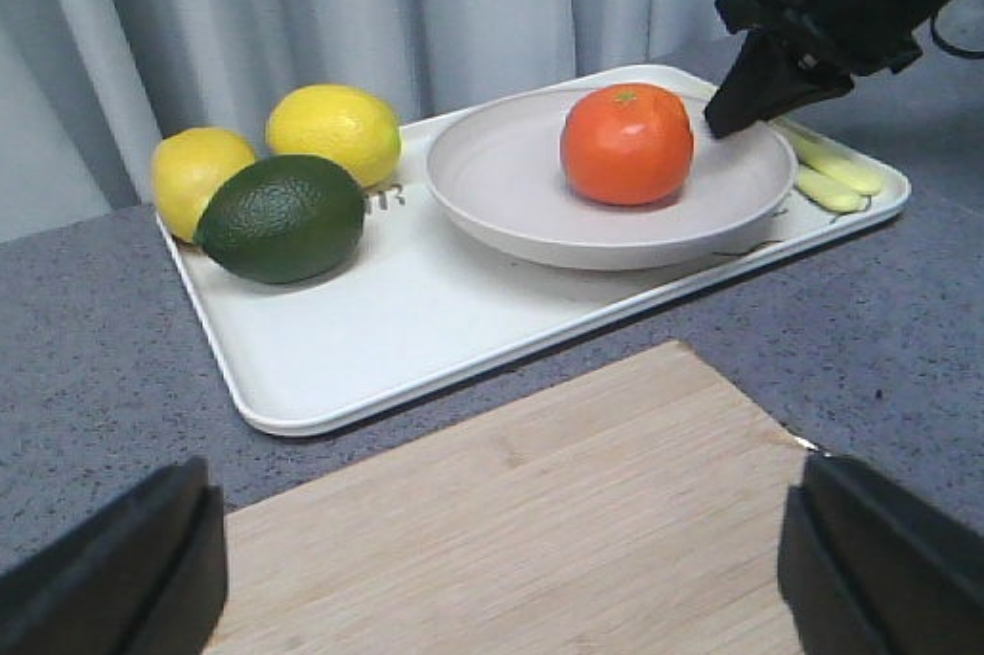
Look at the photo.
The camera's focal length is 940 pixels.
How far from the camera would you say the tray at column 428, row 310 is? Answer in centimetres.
About 47.7cm

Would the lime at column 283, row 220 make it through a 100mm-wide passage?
Yes

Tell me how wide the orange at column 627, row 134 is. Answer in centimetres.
About 7.2cm

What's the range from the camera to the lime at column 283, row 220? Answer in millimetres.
About 471mm

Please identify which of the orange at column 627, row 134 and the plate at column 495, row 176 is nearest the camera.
The orange

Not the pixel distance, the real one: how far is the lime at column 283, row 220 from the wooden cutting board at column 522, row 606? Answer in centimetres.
About 24.5cm

